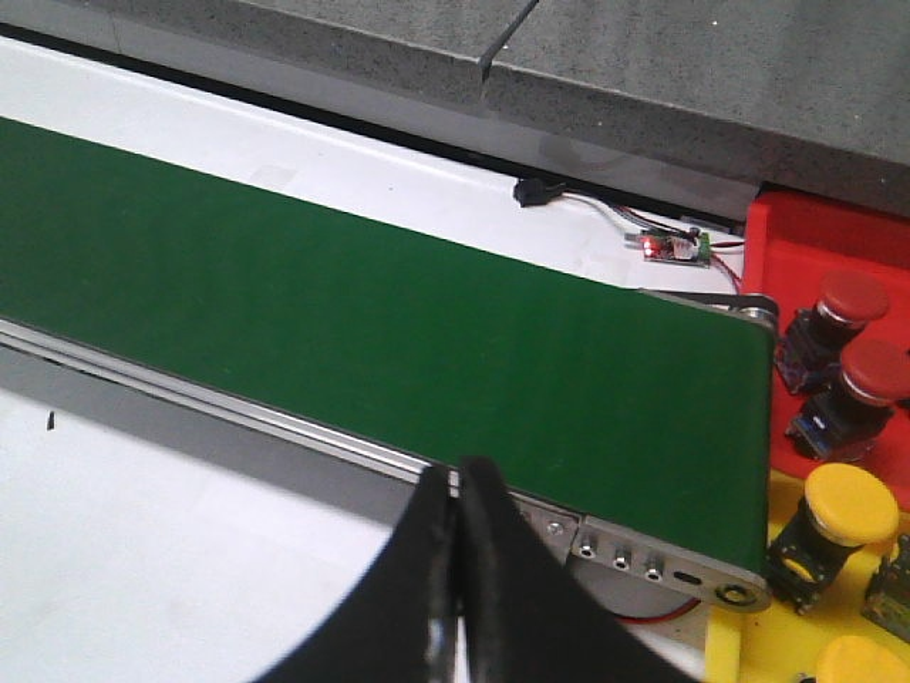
Q: After a pan to centre the yellow button at (x=850, y=504) that goes twice as far as needed, on which side of centre does the yellow button at (x=850, y=504) end up, left or right?
Options: right | left
A: left
Q: Suppose you trimmed away the right half of the picture. Would most of the yellow tray at (x=769, y=646) remain?
Options: yes | no
A: no
Q: When the yellow tray at (x=769, y=646) is dragged toward the photo's centre, which side of it leads, left or right?
Options: left | right
A: left
